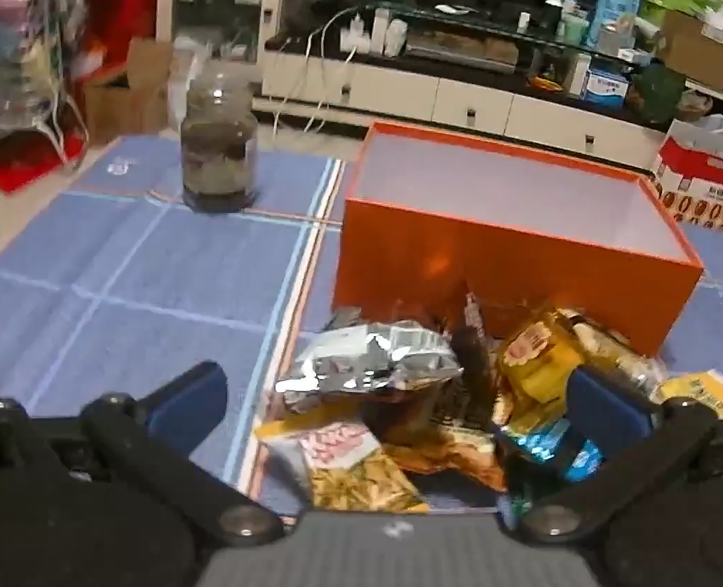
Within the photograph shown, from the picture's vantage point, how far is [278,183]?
58.4 cm

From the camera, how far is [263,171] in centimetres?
60.0

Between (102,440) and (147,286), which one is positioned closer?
(102,440)

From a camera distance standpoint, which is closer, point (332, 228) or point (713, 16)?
point (332, 228)

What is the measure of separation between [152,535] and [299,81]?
5.599 ft

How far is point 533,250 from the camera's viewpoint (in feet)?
1.179

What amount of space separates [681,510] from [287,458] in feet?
0.805

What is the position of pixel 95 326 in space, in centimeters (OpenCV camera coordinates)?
(-21.0, 3.0, 37.4)

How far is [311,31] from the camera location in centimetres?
157.8

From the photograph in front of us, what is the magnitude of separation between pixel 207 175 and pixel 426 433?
33.1 centimetres

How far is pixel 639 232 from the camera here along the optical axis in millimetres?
410

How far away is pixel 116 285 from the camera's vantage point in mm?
414

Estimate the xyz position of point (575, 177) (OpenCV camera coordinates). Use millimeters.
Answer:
(211, -112, 477)

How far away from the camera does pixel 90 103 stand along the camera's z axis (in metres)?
1.376

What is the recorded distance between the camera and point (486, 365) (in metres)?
0.298

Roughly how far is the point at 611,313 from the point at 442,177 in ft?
0.611

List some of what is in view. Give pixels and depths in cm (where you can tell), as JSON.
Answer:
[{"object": "orange box", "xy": [515, 246], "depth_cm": 35.9}, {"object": "silver foil bag", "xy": [372, 361], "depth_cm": 28.4}, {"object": "blue checked tablecloth", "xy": [56, 281], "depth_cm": 40.6}, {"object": "glass jar", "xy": [219, 151]}]

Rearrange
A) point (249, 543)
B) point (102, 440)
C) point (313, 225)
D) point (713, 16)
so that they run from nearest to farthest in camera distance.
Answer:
1. point (249, 543)
2. point (102, 440)
3. point (313, 225)
4. point (713, 16)
